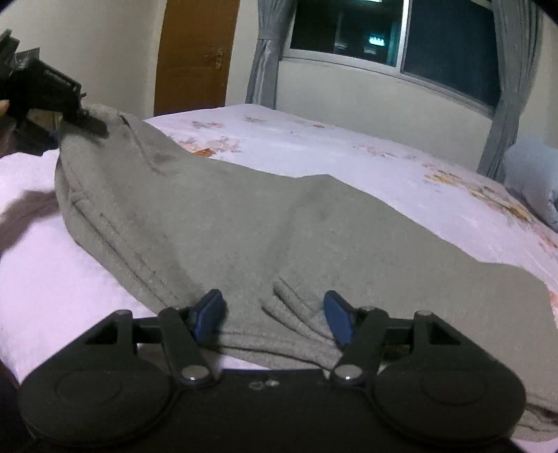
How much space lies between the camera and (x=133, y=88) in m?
1.812

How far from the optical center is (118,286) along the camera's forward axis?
0.136 meters

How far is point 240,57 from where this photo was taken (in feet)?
5.168

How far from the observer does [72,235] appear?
0.167m

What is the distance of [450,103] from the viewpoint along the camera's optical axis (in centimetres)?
123.5

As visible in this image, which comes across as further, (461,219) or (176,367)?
(461,219)

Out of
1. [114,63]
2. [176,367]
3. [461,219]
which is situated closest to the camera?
[176,367]

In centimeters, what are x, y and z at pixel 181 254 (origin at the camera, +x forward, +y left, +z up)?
(16.3, 6.1, -1.0)

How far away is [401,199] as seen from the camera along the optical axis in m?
0.371

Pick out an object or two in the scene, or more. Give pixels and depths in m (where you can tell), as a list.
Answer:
- pink floral bed [348,153]
- dark window [400,38]
- wooden door [195,55]: 1.681 m

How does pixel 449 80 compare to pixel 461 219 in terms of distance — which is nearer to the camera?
pixel 461 219

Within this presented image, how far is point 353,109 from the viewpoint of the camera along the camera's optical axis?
1506 millimetres

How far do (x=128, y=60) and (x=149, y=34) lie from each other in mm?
342

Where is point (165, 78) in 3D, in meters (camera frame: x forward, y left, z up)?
(1.868, 0.982, 1.452)

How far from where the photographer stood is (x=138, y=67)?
174.9 cm

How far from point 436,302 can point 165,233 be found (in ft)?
0.632

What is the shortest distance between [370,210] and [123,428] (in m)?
0.229

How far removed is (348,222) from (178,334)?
0.165 meters
